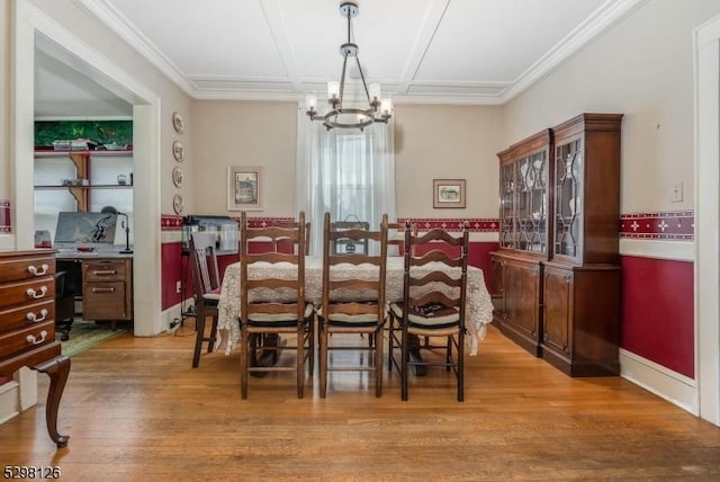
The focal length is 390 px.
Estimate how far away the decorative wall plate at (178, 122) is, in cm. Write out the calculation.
Edge pixels: (176, 111), (179, 133)
Physical size ~ 23.9 cm
Size in pixels = sqrt((179 - 176)**2 + (133 - 111)**2) = 22 px
Depth = focal length * physical size / size in pixels = 390 * 23.9 / 22 = 423.7 cm
